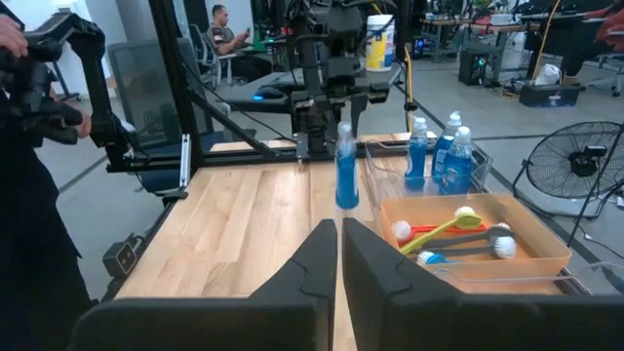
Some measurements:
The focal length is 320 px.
What distance is there between the spot at [378, 137] and the spot at [466, 227] (meters)? Return JSON.
=> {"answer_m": 0.51}
Distance of the spot at [570, 74] from the lens (meters)? Return JSON.
=> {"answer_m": 4.07}
Depth check: which is nearer the camera, the spot at [482, 38] or the spot at [466, 227]? Return JSON.
=> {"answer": "spot at [466, 227]"}
Can you estimate how far the spot at [570, 74] is from the spot at [482, 38] (meters)? Return JSON.
=> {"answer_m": 1.51}
Could you check if the spot at [412, 285] is closer to the camera than 0.1 m? Return JSON.
=> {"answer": true}
Find the depth of the spot at [378, 137]. [meters] Return JSON.
=> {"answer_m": 1.05}
Let me know the depth of the spot at [503, 219]. [meters] Return JSON.
=> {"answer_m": 0.61}
Estimate the real-world distance between the spot at [503, 219] and the spot at [543, 288]. [meters] Return JSON.
=> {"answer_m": 0.15}
